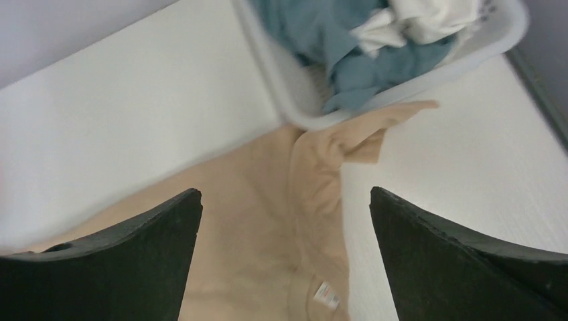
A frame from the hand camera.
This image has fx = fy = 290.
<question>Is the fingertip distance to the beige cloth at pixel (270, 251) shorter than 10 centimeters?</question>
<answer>nope</answer>
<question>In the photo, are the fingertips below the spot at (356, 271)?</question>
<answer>nope</answer>
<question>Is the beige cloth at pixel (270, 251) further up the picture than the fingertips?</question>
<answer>nope</answer>
